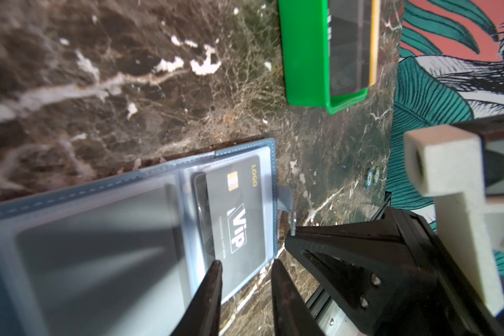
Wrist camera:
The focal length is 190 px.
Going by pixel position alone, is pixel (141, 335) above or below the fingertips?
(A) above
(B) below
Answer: (B) below
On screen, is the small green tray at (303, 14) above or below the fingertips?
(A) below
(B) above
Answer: (B) above
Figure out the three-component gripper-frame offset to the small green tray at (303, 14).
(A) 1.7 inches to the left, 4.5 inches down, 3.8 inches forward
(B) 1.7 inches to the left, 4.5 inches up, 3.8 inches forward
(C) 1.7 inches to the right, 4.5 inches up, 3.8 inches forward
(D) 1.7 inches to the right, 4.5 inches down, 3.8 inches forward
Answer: (C) 1.7 inches to the right, 4.5 inches up, 3.8 inches forward
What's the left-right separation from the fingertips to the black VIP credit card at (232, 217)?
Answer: 0.3 inches to the left.
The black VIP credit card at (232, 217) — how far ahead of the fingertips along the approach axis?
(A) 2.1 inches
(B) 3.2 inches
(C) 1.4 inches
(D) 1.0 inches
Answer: (C) 1.4 inches
